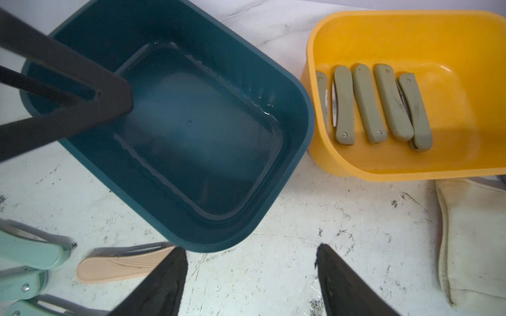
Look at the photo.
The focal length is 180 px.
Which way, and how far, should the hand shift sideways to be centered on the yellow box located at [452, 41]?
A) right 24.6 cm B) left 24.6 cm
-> A) right 24.6 cm
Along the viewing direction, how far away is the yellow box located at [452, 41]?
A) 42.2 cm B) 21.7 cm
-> B) 21.7 cm
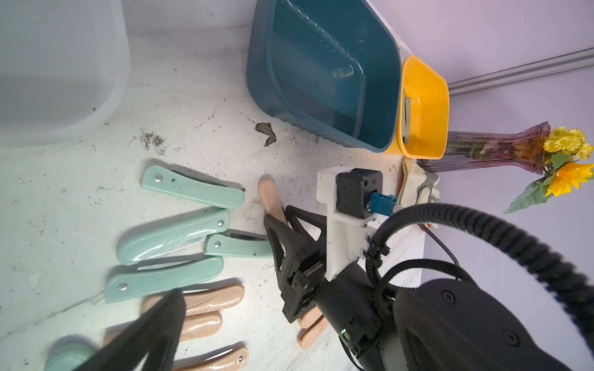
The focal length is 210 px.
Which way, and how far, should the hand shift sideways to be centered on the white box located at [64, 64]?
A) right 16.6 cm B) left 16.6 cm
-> B) left 16.6 cm
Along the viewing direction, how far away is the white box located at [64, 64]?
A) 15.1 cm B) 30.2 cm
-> A) 15.1 cm
